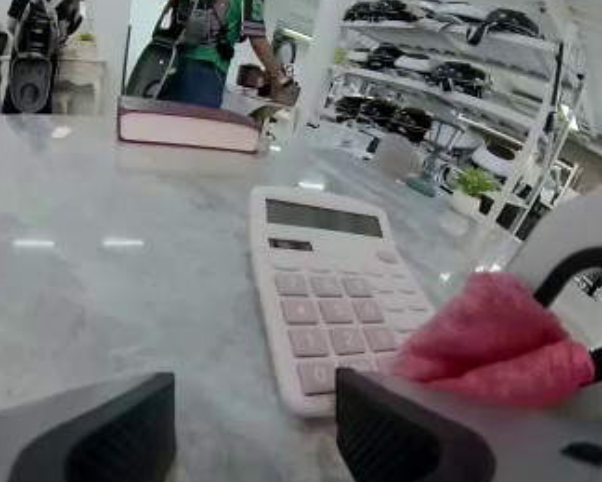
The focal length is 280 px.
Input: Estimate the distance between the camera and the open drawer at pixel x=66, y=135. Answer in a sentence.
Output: The camera can't see the open drawer from here.
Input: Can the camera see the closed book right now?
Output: Yes
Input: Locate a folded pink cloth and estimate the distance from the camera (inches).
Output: x=497, y=343, 4 inches
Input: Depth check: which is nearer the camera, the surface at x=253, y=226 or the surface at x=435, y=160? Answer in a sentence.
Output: That's the surface at x=253, y=226.
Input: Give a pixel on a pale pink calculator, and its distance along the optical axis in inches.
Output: x=342, y=294, 6 inches
